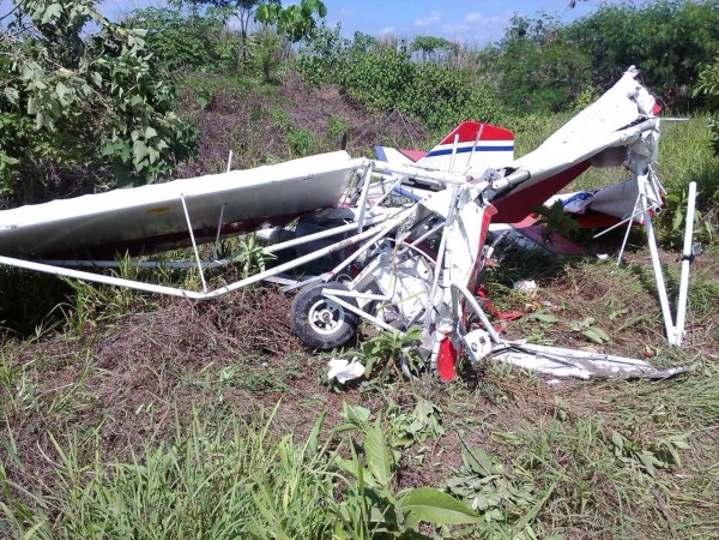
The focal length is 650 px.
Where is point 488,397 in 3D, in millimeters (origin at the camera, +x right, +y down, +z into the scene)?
(743, 736, 3748)

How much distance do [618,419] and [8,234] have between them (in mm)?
3530

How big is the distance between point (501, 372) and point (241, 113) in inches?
299

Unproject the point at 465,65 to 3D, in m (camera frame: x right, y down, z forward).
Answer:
(2.64, -5.08, 16.17)

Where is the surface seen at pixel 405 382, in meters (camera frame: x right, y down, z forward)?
(0.27, 0.66, 3.82)

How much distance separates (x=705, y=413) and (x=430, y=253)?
1.98 metres

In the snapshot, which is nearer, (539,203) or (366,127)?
(539,203)

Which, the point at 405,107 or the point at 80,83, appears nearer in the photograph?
the point at 80,83

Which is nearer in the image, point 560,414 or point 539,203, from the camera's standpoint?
point 560,414

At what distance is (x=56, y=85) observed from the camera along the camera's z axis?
15.7ft

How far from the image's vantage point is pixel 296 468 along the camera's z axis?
275 centimetres

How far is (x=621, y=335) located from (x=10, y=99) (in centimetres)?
474

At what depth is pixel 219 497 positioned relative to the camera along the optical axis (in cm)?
261

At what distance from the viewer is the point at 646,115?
15.5ft

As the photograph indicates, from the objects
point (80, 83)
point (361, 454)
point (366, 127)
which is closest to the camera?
point (361, 454)

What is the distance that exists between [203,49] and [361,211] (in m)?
9.72

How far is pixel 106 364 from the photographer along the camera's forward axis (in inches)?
152

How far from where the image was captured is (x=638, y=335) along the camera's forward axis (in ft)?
15.4

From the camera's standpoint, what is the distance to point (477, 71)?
1538 cm

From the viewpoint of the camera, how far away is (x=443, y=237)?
3959 mm

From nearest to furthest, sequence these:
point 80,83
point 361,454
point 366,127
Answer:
point 361,454
point 80,83
point 366,127

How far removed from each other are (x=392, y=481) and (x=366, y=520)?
67cm

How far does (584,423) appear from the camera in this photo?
345 centimetres
